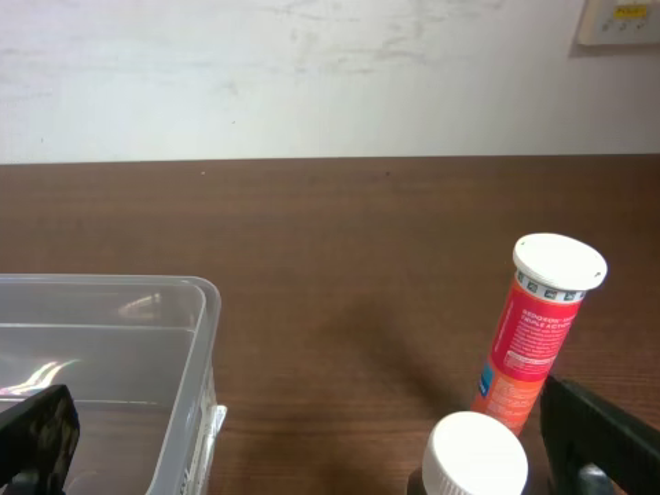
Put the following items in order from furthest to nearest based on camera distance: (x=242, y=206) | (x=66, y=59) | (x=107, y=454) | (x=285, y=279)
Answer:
(x=66, y=59) > (x=242, y=206) > (x=285, y=279) > (x=107, y=454)

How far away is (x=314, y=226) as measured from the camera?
456 millimetres

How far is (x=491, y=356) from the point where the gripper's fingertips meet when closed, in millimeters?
158

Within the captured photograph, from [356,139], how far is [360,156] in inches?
0.94

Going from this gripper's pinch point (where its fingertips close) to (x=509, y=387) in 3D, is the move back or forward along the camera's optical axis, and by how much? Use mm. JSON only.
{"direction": "forward", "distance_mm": 123}

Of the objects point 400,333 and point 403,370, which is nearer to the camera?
point 403,370

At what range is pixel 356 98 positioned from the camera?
1.838 feet

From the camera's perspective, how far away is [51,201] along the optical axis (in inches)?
19.11

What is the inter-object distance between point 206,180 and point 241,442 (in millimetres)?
355

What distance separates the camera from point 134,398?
0.271m

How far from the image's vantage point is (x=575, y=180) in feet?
1.818

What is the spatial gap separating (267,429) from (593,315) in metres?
0.263

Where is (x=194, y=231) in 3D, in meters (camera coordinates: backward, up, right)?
(-0.441, 0.016, -0.137)

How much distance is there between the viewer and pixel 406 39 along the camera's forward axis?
52.5 centimetres

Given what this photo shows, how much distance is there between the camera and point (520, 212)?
489mm

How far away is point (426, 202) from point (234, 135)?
0.264 metres

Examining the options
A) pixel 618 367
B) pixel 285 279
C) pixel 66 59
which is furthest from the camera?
pixel 66 59

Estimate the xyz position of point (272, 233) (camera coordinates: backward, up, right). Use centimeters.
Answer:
(-44.2, 1.4, -5.8)

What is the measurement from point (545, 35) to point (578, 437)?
56.6 cm

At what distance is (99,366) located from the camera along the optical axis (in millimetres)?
252

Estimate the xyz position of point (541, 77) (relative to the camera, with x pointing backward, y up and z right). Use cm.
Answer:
(-55.8, 20.5, 25.3)

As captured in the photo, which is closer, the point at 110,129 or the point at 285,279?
the point at 285,279

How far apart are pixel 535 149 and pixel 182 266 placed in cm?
48.1

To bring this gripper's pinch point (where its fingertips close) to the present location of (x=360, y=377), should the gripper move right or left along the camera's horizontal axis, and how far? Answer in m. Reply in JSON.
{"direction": "right", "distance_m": 0.029}

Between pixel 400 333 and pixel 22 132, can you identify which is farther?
pixel 22 132

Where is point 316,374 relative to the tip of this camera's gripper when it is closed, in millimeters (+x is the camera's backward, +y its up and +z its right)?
(-206, -51, -1)

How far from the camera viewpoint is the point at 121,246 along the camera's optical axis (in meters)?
0.416
